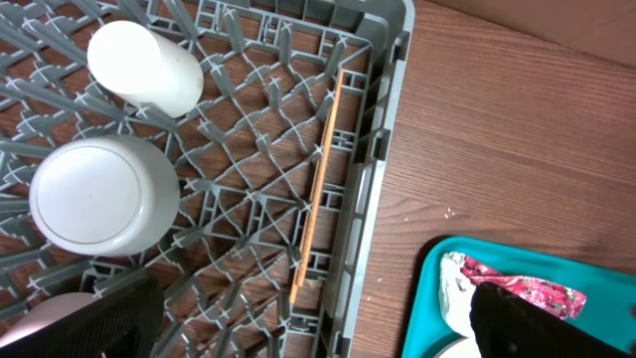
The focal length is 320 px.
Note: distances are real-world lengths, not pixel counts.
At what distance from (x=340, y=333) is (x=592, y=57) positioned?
496 mm

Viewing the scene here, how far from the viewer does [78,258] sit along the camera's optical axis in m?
0.34

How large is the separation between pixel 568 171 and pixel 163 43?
506mm

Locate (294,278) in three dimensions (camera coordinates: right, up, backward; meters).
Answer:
(-0.026, -0.107, -0.347)

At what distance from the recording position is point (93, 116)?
0.35 meters

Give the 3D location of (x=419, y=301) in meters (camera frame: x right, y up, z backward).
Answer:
(0.122, -0.148, -0.389)

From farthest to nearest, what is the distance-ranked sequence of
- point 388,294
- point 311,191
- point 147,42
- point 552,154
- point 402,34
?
point 552,154 → point 388,294 → point 311,191 → point 402,34 → point 147,42

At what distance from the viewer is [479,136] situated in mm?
416

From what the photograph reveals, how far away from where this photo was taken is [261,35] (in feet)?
1.21

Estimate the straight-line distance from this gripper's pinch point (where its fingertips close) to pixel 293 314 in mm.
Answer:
292

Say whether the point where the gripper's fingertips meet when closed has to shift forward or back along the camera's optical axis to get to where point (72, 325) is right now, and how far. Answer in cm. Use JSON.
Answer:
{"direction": "back", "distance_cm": 3.2}

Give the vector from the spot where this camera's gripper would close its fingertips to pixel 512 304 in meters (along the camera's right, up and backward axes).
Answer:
(0.048, 0.003, 0.018)

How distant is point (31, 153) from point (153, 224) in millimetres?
169

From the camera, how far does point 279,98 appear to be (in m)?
0.34

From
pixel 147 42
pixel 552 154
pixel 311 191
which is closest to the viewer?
pixel 147 42

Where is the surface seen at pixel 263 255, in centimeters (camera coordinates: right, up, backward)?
(-6.3, -8.6, -36.8)

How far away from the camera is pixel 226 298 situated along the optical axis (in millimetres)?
357

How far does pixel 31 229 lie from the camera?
1.115ft

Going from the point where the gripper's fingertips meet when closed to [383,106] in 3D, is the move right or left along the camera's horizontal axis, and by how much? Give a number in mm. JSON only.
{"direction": "right", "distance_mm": 63}

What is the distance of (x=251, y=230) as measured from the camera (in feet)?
1.19

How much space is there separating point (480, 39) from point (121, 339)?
486mm

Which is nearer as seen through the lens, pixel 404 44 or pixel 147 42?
pixel 147 42

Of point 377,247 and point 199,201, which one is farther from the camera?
point 377,247

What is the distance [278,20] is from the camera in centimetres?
37.0

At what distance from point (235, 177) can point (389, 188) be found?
185 mm

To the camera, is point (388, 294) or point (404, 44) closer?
point (404, 44)

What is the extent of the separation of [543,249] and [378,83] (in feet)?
1.03
